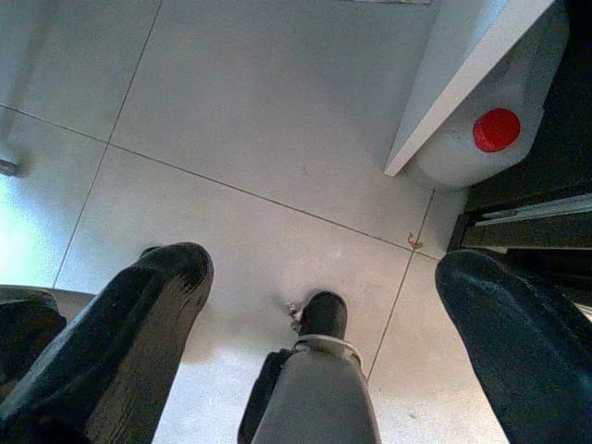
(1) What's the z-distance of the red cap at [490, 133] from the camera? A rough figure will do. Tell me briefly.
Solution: 16 inches from the camera.
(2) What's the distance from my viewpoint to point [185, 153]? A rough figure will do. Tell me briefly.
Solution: About 26 inches.
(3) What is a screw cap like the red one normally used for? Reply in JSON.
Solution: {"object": "red cap", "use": "sealing a container"}
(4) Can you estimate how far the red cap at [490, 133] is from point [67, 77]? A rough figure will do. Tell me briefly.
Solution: Approximately 29 inches.
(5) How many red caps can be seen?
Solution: Just one.
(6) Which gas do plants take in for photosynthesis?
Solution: Plants take in carbon dioxide for photosynthesis.
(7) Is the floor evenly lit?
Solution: No, there is a bright patch of glare on the floor at the left edge.
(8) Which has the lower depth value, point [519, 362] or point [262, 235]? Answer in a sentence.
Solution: The nearer one is point [519, 362].
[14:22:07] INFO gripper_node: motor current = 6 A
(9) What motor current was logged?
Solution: The logged motor current was 6 A.
